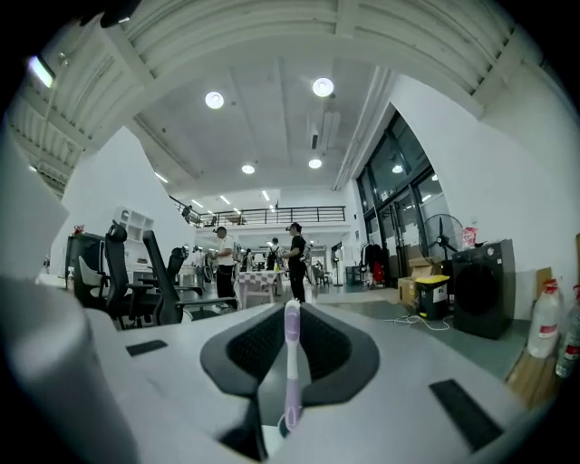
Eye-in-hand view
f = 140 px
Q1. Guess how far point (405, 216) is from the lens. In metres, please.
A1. roughly 2.986 metres

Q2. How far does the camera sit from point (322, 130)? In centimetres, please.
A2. roughly 411.8 centimetres

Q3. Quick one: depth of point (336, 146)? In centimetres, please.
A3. roughly 507.4 centimetres

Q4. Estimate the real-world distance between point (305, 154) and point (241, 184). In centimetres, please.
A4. roughly 361.6 centimetres

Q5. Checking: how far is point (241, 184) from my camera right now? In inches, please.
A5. roughly 266.8 inches

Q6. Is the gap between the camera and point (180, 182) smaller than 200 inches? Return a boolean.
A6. false

